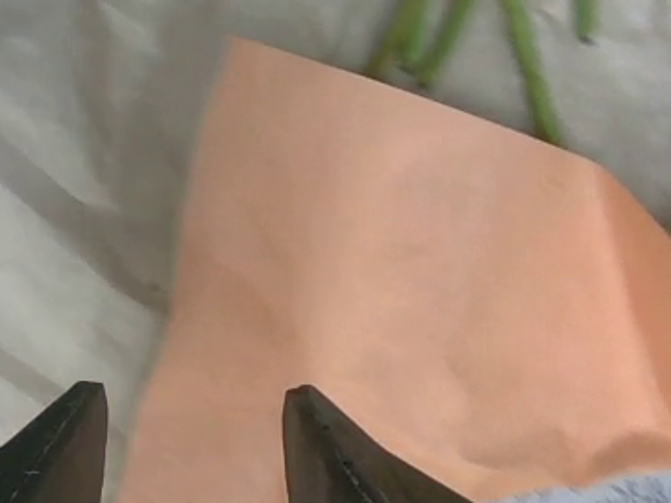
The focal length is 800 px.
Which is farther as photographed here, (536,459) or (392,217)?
(536,459)

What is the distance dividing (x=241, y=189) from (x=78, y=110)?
0.150 feet

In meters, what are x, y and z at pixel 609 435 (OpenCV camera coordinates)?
(0.076, 0.052, 0.239)

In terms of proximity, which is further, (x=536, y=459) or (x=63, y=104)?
(x=536, y=459)

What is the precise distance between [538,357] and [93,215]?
0.127 metres

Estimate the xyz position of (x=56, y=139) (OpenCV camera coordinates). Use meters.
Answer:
(-0.070, -0.028, 0.195)

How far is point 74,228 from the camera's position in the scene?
201 mm

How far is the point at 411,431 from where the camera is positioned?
0.233 metres

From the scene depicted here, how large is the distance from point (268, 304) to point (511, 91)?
0.277 feet

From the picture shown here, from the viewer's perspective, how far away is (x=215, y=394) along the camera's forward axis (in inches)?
8.53

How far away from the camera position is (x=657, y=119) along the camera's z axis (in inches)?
8.80

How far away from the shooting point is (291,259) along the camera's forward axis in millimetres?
214

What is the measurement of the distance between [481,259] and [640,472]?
79mm

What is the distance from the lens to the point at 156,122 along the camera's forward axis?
0.202 metres

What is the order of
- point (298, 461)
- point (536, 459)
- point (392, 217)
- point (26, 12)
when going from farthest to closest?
1. point (536, 459)
2. point (392, 217)
3. point (26, 12)
4. point (298, 461)

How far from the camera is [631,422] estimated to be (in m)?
0.237

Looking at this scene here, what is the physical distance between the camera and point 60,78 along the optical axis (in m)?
0.193

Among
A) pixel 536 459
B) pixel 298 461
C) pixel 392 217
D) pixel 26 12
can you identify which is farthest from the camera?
pixel 536 459

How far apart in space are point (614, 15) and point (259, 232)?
0.343 ft

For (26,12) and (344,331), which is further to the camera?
(344,331)

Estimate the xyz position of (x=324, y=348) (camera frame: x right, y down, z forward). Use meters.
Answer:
(-0.004, 0.027, 0.223)

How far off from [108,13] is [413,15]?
0.077 m

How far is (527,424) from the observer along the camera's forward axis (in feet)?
0.782
